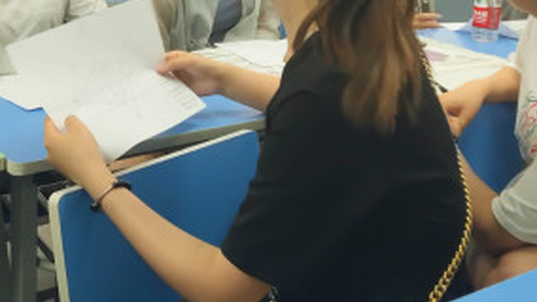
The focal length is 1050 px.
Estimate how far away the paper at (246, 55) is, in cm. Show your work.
Endpoints: (194, 51), (286, 51)
True size ≈ 18.3 cm
Size in pixels = 286 - 194 = 92 px
Distance from the camera = focal length × true size / size in pixels = 1050 × 18.3 / 92 = 208.9 cm
